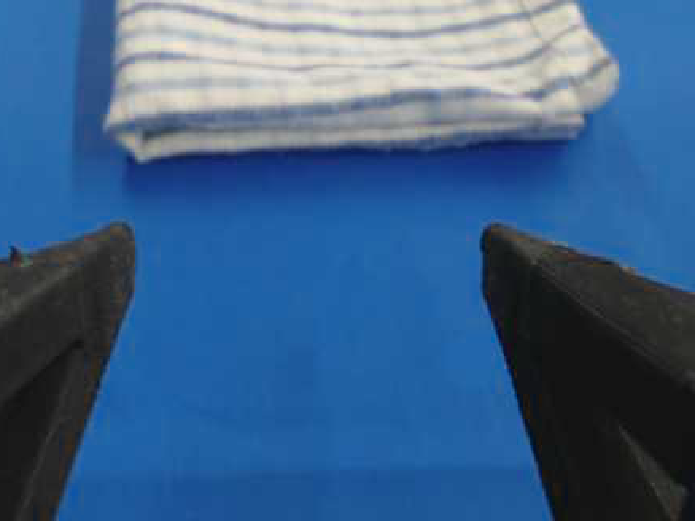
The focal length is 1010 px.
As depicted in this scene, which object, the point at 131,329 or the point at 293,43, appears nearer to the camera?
the point at 131,329

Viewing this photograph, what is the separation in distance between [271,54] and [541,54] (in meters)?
0.102

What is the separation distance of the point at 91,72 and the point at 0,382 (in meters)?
0.292

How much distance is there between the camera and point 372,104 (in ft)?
1.181

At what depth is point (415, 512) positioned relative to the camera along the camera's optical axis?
293mm

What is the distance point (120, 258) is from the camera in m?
0.155

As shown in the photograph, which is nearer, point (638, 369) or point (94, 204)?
point (638, 369)

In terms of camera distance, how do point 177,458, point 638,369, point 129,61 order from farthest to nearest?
point 129,61
point 177,458
point 638,369

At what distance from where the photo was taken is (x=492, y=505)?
297 mm

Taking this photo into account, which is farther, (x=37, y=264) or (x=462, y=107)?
(x=462, y=107)

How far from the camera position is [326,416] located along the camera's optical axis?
12.15 inches

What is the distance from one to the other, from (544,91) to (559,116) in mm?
11

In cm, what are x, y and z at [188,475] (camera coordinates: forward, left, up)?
(29.3, 4.6, -6.2)

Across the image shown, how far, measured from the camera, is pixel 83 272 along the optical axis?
13.8 centimetres

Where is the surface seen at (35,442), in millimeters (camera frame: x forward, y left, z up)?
(132, 41, -24)

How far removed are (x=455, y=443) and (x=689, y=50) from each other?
0.708 feet

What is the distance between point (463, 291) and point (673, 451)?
0.244 meters

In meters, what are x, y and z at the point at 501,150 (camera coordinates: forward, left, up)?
(0.381, -0.058, 0.041)

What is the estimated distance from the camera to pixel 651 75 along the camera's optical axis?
41.4 cm

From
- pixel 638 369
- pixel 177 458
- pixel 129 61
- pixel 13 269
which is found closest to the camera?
pixel 638 369

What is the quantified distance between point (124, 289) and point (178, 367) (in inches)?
6.13

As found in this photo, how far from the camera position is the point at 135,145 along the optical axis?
35.2 centimetres

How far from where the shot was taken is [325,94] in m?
0.357
